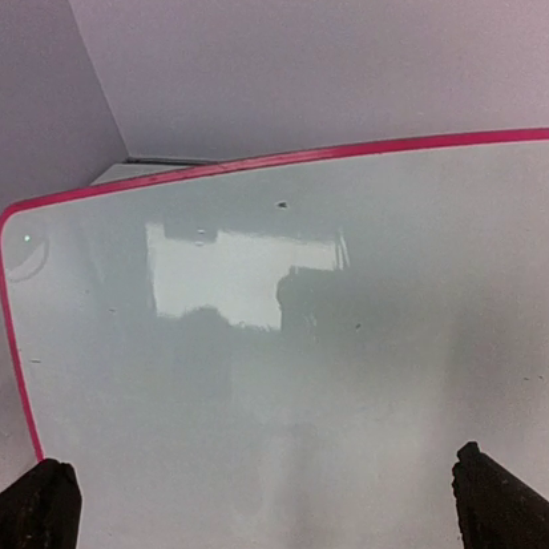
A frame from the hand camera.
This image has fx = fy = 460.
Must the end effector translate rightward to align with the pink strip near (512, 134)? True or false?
True
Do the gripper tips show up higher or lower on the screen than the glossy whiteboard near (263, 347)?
Lower
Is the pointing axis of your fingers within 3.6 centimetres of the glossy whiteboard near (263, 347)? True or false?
False
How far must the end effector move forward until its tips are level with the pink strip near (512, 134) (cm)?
13.5 centimetres
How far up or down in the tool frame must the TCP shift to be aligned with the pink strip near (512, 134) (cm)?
Up 5.6 centimetres
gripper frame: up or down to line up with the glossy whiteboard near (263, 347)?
Down
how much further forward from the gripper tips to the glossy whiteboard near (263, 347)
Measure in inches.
4.7 inches
